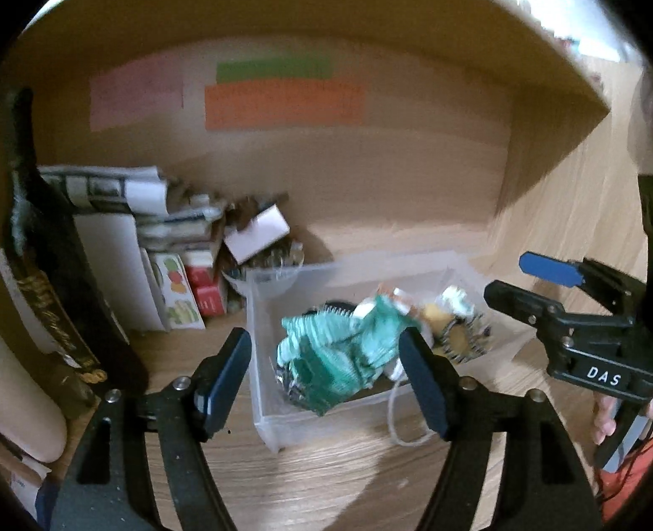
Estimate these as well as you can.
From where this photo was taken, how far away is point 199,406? about 2.6 inches
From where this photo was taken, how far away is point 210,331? about 11.0 inches
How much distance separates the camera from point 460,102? about 12.4 inches
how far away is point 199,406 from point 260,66 about 13.2 inches
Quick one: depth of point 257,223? about 10.9 inches
